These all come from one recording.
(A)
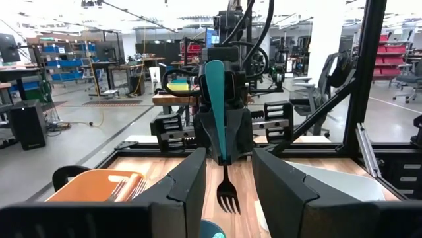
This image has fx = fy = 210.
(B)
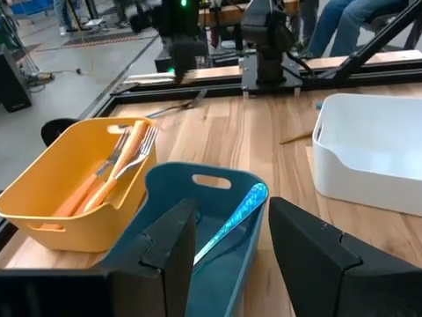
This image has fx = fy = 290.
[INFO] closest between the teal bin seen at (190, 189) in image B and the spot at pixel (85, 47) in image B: teal bin seen at (190, 189) in image B
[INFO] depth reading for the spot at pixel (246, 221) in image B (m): 0.28
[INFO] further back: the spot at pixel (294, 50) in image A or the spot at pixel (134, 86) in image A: spot at pixel (134, 86) in image A
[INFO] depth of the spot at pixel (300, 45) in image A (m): 4.75
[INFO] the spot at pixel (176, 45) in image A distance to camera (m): 5.10
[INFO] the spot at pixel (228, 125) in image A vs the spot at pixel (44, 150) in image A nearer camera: spot at pixel (228, 125) in image A
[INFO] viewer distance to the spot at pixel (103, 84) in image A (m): 5.55
